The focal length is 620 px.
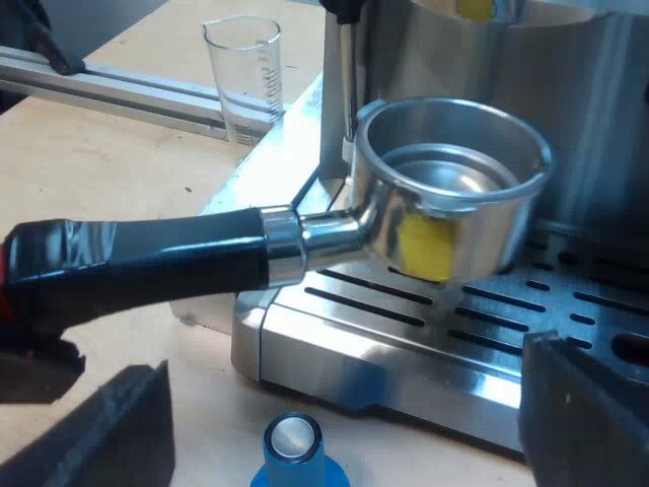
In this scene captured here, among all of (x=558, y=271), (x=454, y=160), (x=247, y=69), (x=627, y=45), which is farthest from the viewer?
(x=247, y=69)

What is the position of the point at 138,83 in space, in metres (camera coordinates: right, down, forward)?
(-0.173, -0.152, 0.555)

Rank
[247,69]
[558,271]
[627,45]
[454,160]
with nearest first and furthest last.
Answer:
[454,160]
[627,45]
[558,271]
[247,69]

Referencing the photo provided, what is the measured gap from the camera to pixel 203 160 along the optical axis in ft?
1.687

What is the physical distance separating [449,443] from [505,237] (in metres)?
0.186

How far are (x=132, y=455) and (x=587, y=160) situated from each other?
1.002 feet

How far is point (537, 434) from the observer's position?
103 millimetres

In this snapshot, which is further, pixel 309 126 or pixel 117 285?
pixel 309 126

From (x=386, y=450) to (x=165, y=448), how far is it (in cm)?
24.2

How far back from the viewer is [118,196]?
19.04 inches

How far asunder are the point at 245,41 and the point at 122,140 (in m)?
0.155

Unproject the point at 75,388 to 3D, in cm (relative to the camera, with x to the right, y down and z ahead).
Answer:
(-14.8, 7.7, 35.9)

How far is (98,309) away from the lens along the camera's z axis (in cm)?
18.0

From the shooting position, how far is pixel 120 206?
0.474m

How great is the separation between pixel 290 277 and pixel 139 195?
32.8cm

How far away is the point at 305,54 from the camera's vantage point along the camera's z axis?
64.2 centimetres

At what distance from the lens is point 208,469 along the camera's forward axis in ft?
1.055

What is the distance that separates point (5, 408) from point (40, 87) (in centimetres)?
35.3

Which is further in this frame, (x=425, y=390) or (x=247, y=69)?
(x=247, y=69)

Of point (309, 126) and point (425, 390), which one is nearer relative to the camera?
point (425, 390)

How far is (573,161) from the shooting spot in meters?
0.336

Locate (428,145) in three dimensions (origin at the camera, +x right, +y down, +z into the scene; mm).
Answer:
(33, -38, 216)

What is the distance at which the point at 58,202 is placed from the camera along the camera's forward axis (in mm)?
480
